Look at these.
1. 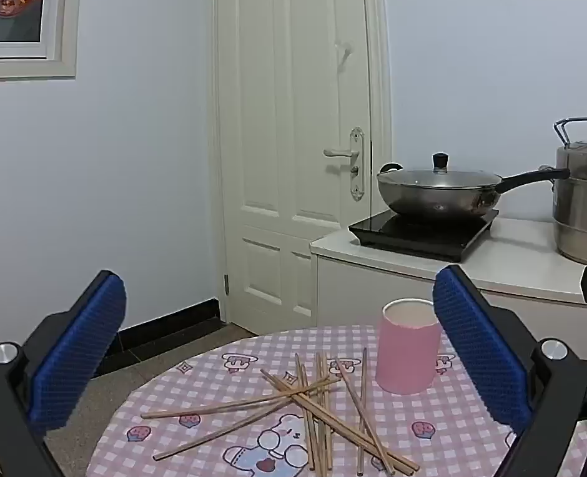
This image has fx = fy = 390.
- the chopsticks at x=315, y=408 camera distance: 0.440 metres
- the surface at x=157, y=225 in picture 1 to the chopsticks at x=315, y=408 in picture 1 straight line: 1.491 metres
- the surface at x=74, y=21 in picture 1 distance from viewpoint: 1.226 metres
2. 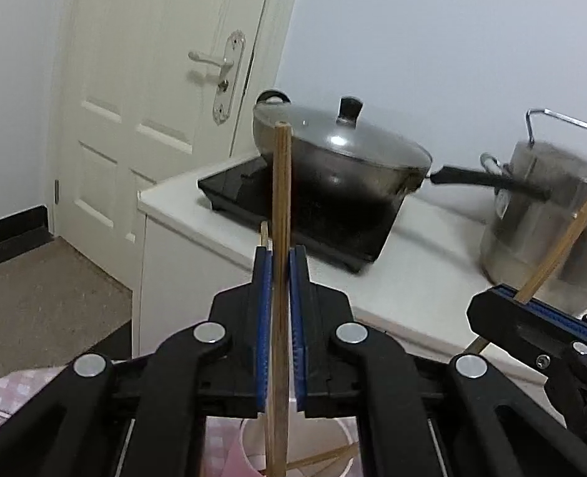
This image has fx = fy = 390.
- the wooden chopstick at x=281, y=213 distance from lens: 0.130 metres
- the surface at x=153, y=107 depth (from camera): 1.086 metres
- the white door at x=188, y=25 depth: 0.936 metres
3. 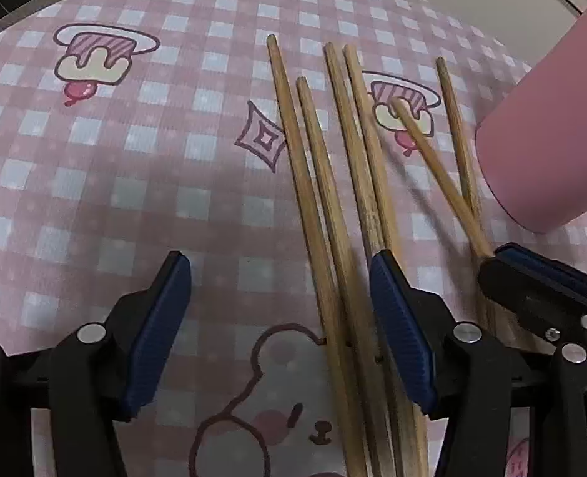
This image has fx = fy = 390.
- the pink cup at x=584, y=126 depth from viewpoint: 0.124 metres
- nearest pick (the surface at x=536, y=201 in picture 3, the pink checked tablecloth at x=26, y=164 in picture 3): The pink checked tablecloth at x=26, y=164 in picture 3
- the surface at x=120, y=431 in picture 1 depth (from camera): 0.390 metres
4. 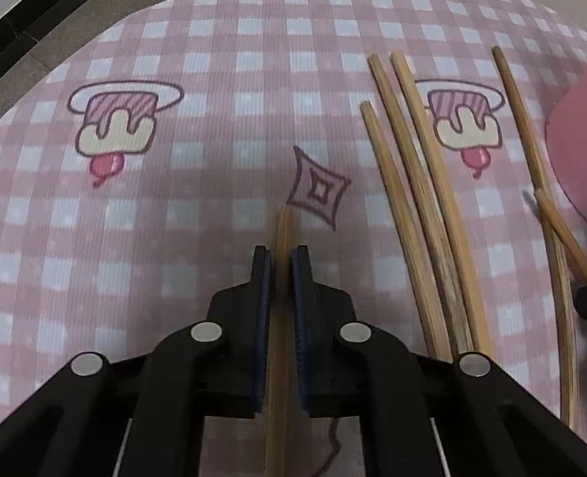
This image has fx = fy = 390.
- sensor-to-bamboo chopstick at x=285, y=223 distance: 0.135 metres
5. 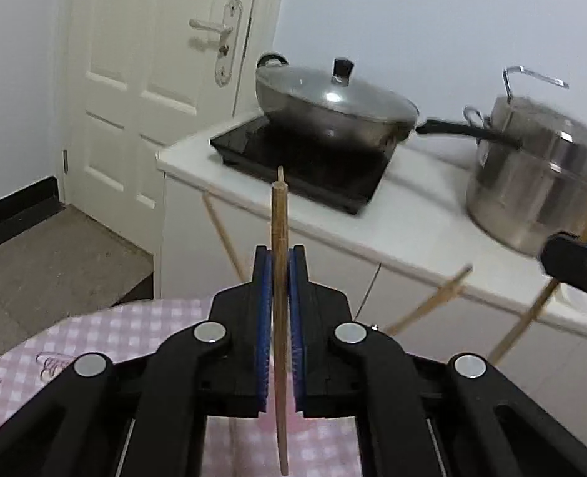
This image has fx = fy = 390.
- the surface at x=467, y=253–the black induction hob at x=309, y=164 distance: 0.299 metres
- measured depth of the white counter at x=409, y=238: 0.579 metres
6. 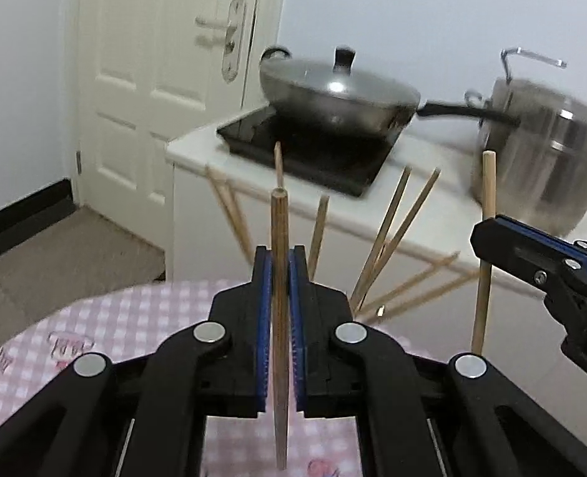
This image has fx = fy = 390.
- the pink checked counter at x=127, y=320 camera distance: 0.413 metres
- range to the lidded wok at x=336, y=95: 0.572 metres
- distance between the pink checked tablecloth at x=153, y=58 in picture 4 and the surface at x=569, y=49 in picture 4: 0.252 metres
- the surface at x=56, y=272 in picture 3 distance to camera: 0.112 metres
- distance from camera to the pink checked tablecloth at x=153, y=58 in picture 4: 0.154 metres
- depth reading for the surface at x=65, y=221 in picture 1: 1.411 metres
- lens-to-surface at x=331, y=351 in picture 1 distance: 0.588 metres
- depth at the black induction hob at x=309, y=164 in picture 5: 0.628 metres
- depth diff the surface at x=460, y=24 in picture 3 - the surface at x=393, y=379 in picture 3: 0.108 metres
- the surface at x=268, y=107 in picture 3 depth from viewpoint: 0.160 metres
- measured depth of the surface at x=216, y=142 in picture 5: 0.607 metres
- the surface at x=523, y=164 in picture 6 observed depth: 0.555 metres
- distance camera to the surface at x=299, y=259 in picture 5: 0.116 metres
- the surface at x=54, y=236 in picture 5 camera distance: 1.436 metres
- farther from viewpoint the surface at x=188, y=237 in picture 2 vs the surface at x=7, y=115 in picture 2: The surface at x=7, y=115 in picture 2
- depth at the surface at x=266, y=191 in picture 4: 0.139 metres
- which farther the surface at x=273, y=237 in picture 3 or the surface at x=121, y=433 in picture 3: The surface at x=273, y=237 in picture 3
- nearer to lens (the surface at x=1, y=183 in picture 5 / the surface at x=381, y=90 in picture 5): The surface at x=381, y=90 in picture 5
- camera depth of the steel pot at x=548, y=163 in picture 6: 0.521 metres
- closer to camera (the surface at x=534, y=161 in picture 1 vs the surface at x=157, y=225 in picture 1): The surface at x=534, y=161 in picture 1
